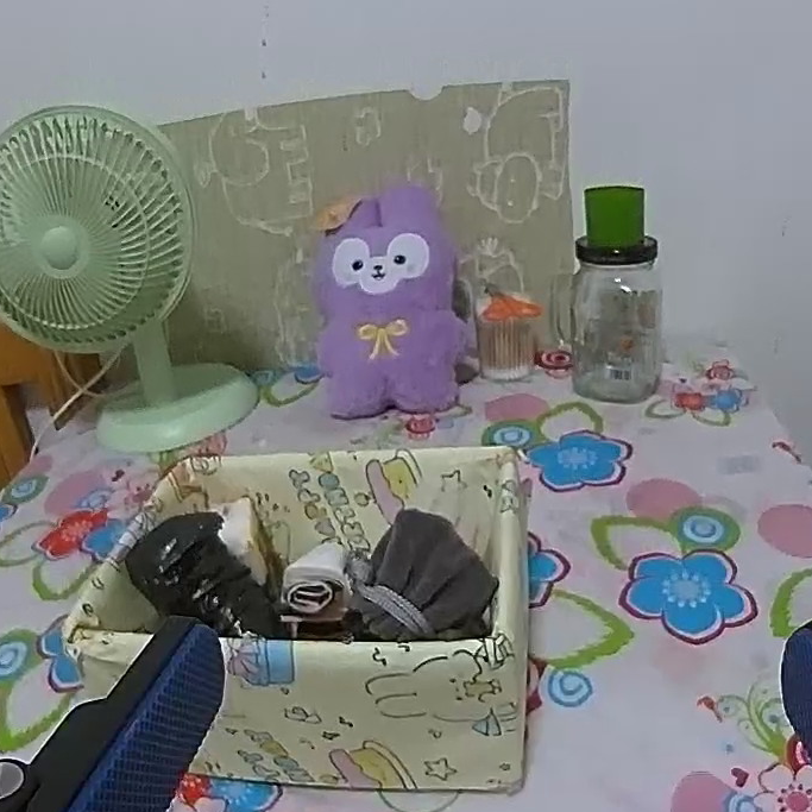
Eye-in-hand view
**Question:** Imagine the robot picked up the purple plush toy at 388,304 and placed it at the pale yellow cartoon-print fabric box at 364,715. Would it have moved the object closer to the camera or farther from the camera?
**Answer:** closer

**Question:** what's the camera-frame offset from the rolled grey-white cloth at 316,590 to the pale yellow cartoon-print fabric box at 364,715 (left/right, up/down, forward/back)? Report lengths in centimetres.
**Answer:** right by 2.9 centimetres, then down by 4.0 centimetres, then back by 4.7 centimetres

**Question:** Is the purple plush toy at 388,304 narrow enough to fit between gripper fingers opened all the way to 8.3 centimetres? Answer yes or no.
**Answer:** no

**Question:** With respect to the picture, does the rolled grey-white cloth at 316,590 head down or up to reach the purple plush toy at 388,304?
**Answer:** up

